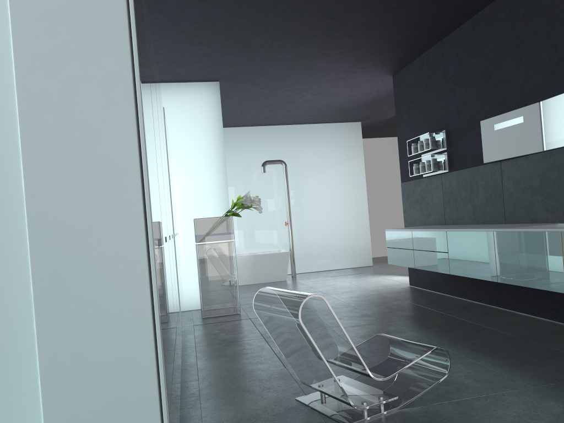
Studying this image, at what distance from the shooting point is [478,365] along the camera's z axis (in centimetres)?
408

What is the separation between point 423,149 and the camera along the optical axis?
758 cm

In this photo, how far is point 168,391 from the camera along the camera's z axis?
181cm

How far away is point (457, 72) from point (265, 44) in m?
2.69

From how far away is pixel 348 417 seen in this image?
321cm

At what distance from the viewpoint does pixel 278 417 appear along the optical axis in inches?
132

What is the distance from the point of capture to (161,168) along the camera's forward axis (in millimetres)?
2809

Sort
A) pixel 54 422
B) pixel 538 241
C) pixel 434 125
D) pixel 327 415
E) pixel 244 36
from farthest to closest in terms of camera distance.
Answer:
pixel 434 125
pixel 244 36
pixel 538 241
pixel 327 415
pixel 54 422

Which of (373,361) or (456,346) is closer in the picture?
(373,361)

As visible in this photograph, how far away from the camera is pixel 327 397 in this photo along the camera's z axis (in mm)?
3594

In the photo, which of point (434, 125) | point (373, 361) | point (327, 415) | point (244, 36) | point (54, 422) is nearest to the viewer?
point (54, 422)

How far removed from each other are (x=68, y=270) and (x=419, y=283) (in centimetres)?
751

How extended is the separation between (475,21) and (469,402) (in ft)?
16.4

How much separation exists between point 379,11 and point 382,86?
360 cm

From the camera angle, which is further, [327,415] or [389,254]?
[389,254]

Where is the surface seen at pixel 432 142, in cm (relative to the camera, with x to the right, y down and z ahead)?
(221, -117, 718)

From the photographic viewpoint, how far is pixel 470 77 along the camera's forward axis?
256 inches

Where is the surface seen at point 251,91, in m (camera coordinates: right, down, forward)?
(-0.55, -2.41, 9.00)

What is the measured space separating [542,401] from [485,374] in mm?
623

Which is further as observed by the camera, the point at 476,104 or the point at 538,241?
the point at 476,104

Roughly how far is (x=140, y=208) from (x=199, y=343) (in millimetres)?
4335

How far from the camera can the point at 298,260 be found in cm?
1235

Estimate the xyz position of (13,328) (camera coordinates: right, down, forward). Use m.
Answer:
(-0.77, 0.31, 1.40)
